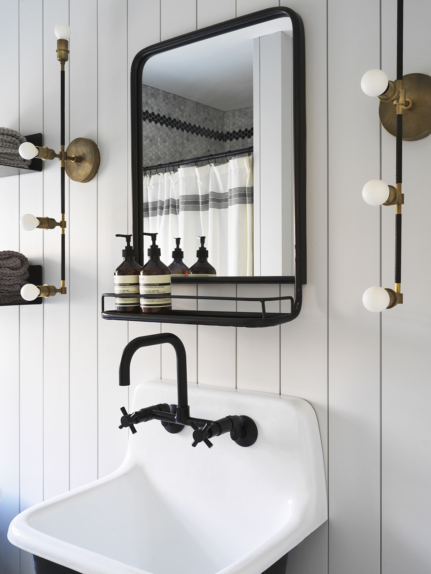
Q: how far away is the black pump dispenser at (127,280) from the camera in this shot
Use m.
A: 2.02 m
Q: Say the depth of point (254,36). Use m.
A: 1.96 m
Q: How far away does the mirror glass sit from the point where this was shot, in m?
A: 2.03 m
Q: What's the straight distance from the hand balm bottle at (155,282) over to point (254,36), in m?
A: 0.69 m
